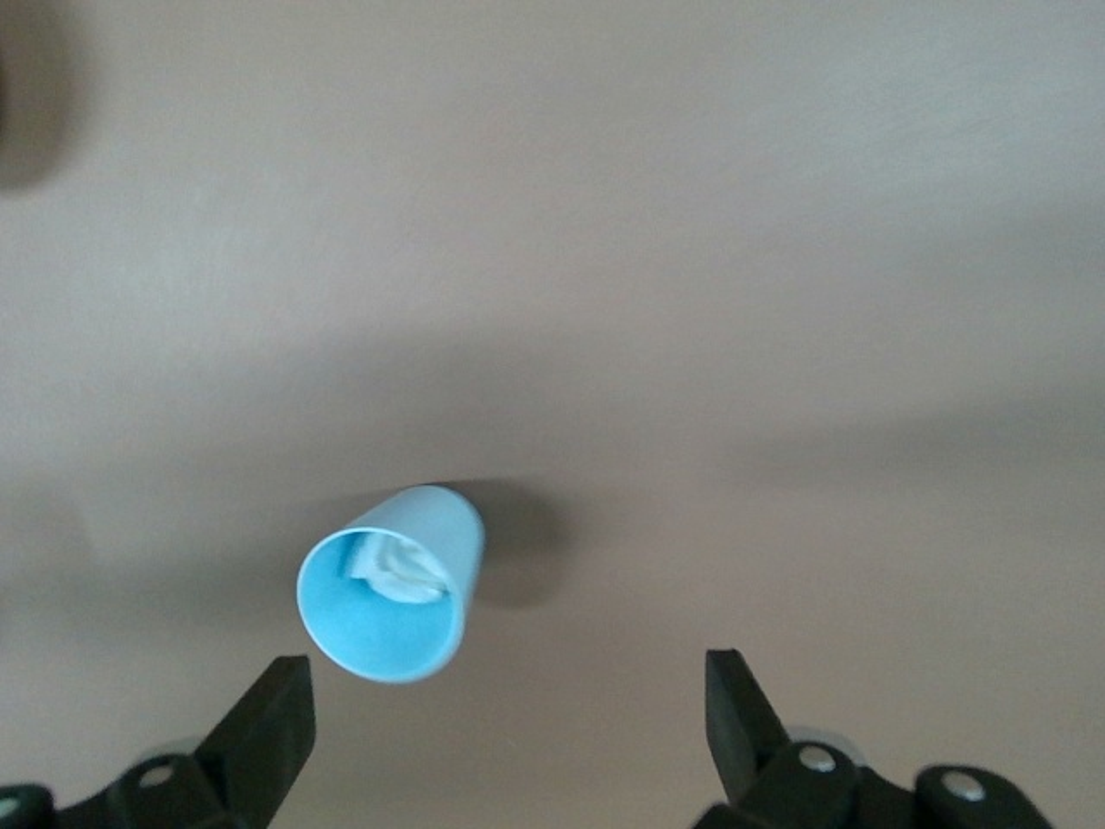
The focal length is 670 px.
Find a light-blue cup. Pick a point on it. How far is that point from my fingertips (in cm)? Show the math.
Where the fingertips would meet: pixel (512, 660), depth ≈ 16.4 cm
Light-blue cup: pixel (385, 586), depth ≈ 33.6 cm
Forward = object depth - fingertip depth = 33.6 - 16.4 = 17.2 cm
Right of the fingertips ≈ -7.5 cm
Down from the fingertips ≈ 2.5 cm
Straight-line distance = sqrt(forward^2 + right^2 + down^2) = sqrt(17.2^2 + (-7.5)^2 + 2.5^2) = 18.9 cm
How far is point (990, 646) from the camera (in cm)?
34.5
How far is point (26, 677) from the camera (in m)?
0.436
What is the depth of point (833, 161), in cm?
29.7
